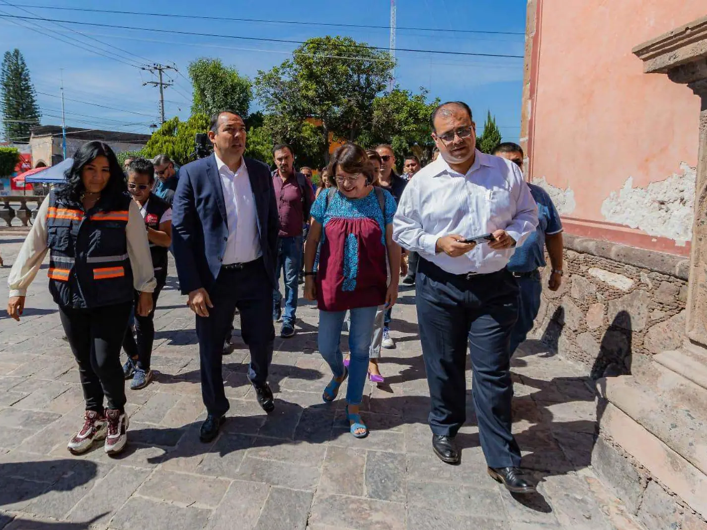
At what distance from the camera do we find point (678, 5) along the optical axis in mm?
3407

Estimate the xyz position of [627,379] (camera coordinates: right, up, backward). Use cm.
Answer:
(137, -57, -253)

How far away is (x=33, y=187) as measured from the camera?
134ft

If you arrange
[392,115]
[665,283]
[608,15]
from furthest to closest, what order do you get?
1. [392,115]
2. [608,15]
3. [665,283]

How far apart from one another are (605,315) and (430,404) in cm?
172

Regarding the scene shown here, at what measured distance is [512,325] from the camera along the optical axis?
2.62 metres

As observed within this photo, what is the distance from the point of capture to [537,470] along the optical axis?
270 centimetres

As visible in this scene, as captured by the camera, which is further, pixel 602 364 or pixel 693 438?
pixel 602 364

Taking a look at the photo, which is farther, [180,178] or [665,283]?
[665,283]

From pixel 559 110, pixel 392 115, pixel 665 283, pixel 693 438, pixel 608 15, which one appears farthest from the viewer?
pixel 392 115

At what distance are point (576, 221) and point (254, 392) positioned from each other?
129 inches

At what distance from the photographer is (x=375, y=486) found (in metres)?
2.54

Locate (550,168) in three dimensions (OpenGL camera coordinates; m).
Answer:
(2.02, 0.99, -5.18)

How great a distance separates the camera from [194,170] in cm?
290

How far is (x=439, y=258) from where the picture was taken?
2.63 meters

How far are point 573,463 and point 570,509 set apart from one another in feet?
1.49

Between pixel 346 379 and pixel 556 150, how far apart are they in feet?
10.1

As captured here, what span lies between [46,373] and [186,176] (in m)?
2.22

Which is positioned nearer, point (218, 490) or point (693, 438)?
point (693, 438)

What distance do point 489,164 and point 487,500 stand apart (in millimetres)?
1642

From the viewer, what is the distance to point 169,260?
35.6ft

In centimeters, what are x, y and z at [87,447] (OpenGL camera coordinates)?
(-146, -100, -281)

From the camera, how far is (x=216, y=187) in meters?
2.91
